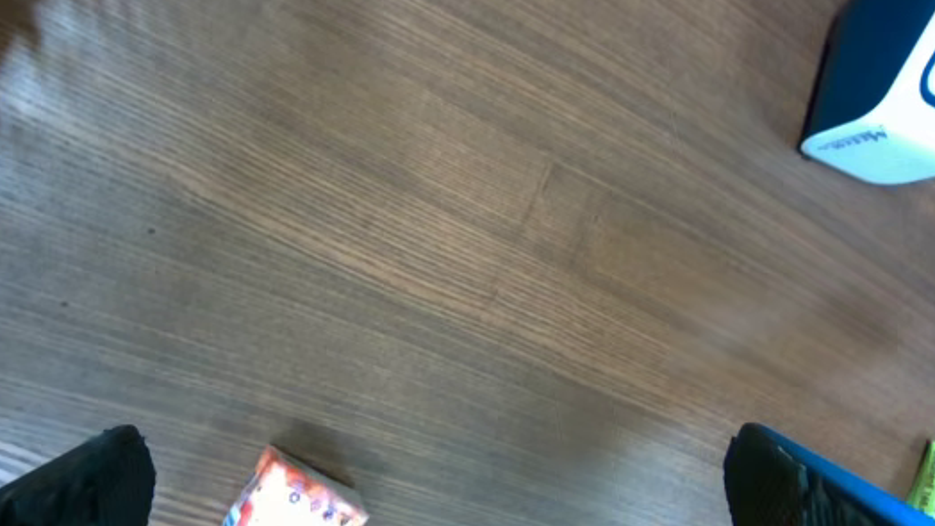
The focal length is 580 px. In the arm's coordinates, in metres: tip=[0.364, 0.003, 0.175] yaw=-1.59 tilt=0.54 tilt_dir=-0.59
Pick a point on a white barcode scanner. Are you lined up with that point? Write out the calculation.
White barcode scanner: pixel (910, 106)
Where the gripper would land: (317, 319)
Gap right in the image ≈ 0.306 m
Gap up in the image ≈ 0.114 m
Image right, in the arm's axes = (cos(yaw), sin(yaw)) = (cos(-1.59), sin(-1.59)) = (-0.019, -1.000)
Image up, in the arm's axes = (-sin(yaw), cos(yaw)) = (1.000, -0.019)
Move = gap right * image right + gap up * image up = 0.306 * (-0.019, -1.000) + 0.114 * (1.000, -0.019) = (0.108, -0.308) m
Target = tip + move = (0.364, 0.003) + (0.108, -0.308) = (0.472, -0.305) m
Length of the move = sqrt(0.108^2 + (-0.308)^2) = 0.326 m
Lined up (within 0.02 m)? 0.326 >= 0.02, so no
